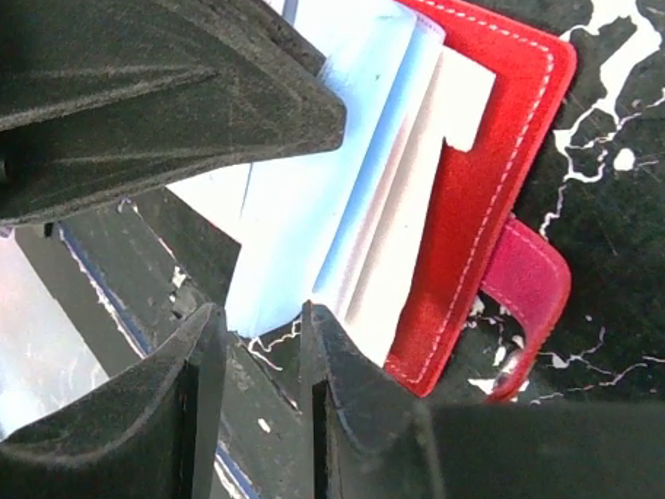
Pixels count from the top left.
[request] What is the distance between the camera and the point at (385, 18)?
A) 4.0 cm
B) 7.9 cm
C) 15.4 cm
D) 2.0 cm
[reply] C) 15.4 cm
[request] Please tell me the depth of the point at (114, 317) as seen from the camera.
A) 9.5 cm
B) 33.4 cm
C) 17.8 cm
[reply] B) 33.4 cm
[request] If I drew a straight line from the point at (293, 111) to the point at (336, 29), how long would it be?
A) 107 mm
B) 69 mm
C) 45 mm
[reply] C) 45 mm
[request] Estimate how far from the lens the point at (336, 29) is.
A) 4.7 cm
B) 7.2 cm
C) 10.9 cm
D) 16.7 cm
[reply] D) 16.7 cm
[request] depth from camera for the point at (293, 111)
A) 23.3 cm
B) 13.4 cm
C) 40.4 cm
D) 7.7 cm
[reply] B) 13.4 cm
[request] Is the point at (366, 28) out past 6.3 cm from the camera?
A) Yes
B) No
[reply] A) Yes
